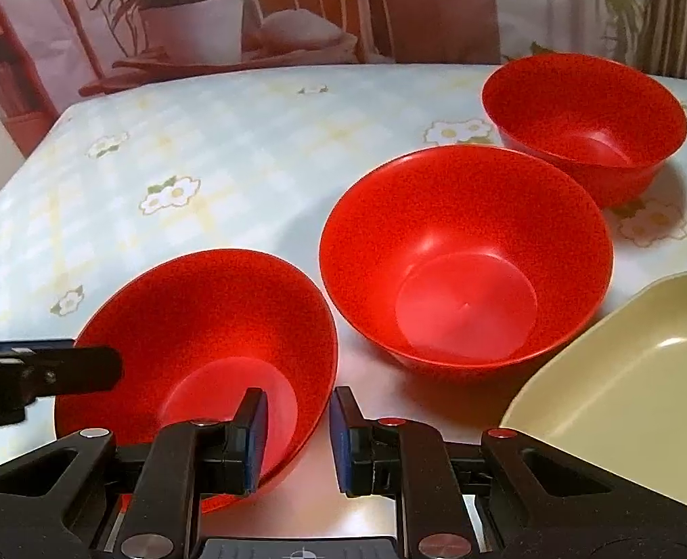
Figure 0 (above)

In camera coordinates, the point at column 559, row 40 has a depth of 16.3 in.
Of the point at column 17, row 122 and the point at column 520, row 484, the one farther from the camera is the point at column 17, row 122.
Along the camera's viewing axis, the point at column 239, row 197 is 12.6 in out.
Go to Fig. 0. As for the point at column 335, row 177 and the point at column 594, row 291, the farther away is the point at column 335, row 177.
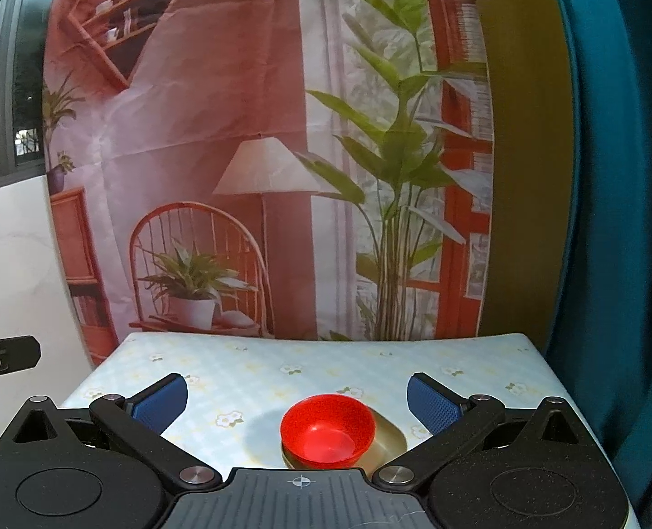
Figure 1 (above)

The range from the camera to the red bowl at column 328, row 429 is 16.9 in.
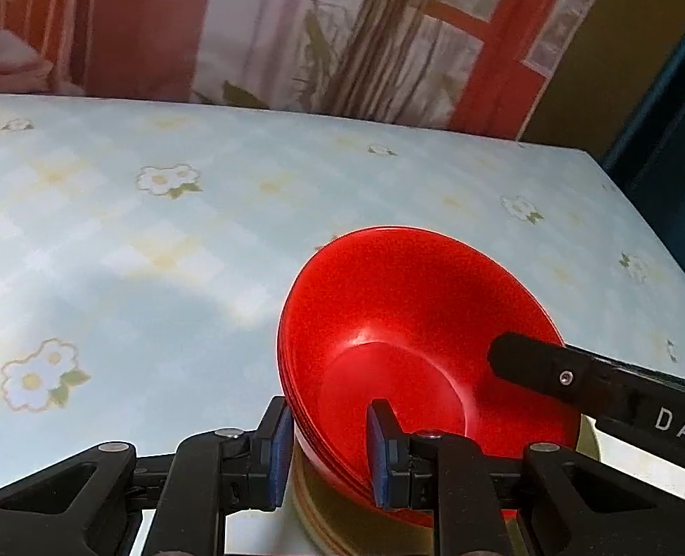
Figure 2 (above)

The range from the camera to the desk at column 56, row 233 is 11.2 in.
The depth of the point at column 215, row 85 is 19.6 in.
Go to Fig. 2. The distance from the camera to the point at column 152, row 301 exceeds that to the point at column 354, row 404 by 3.4 in.
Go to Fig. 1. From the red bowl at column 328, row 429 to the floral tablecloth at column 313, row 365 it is 8.6 in.
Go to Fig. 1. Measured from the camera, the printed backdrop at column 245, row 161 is 28.0 in away.
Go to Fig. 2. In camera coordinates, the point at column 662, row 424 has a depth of 4.7 in.
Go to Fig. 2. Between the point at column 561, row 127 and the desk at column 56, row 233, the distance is 23.9 in.
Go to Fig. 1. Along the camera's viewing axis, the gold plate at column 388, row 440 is 16.1 in out.
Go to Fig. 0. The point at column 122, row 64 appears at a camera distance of 23.4 in.
